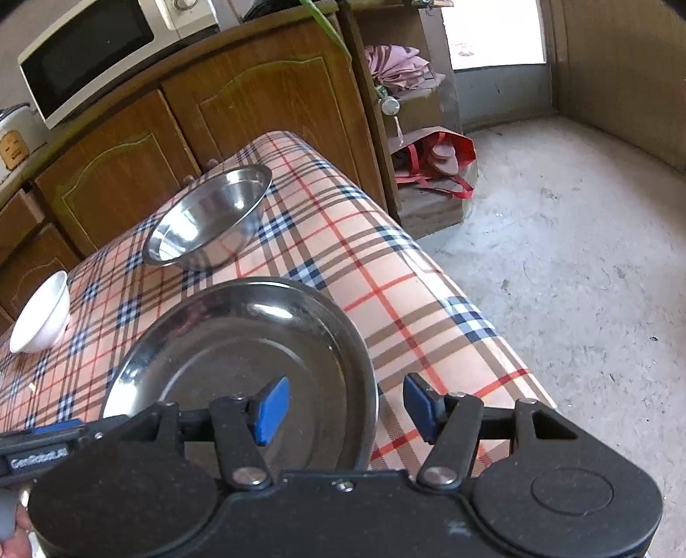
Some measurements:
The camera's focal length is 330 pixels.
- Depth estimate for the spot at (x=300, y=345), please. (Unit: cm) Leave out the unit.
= 20.9
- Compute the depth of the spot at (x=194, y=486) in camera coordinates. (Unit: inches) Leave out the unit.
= 1.9
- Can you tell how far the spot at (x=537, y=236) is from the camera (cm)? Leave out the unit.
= 84.3
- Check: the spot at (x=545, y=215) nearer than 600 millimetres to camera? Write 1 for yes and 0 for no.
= 0
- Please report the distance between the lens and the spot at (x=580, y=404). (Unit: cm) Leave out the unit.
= 48.4
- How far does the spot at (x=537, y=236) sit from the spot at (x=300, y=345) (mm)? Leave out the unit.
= 894
